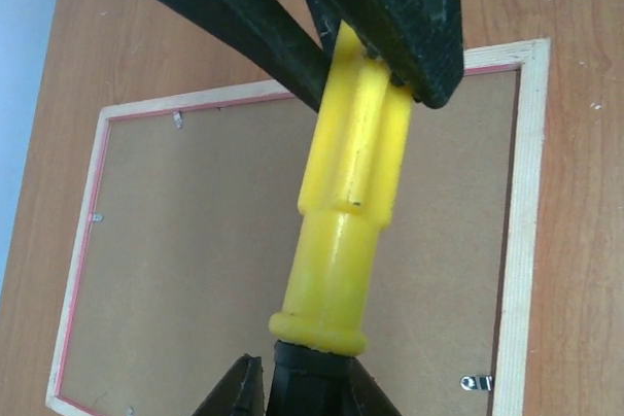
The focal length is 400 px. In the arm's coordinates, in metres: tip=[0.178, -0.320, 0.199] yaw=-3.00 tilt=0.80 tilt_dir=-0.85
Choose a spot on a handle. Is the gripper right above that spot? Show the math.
Handle: at (346, 243)
Spot straight below the gripper: (443, 344)
Offset right in the picture ≈ 0.020 m, ignoring height (the point only appears left of the landing spot because of the viewpoint)
Offset up in the picture ≈ 0.028 m
Picture right, in the arm's axes = (cos(yaw), sin(yaw)) = (cos(-3.00), sin(-3.00)) = (-0.990, -0.141)
Picture up, in the arm's axes = (-sin(yaw), cos(yaw)) = (0.141, -0.990)
Move = offset right · picture right + offset up · picture up = 0.020 · (-0.990, -0.141) + 0.028 · (0.141, -0.990) = (-0.016, -0.031) m
New position = tip + move = (0.178, -0.320) + (-0.016, -0.031) = (0.162, -0.351) m
Distance to move = √((-0.016)² + (-0.031)²) = 0.035 m
Lined up (within 0.02 m)? 0.035 ≥ 0.02, so no
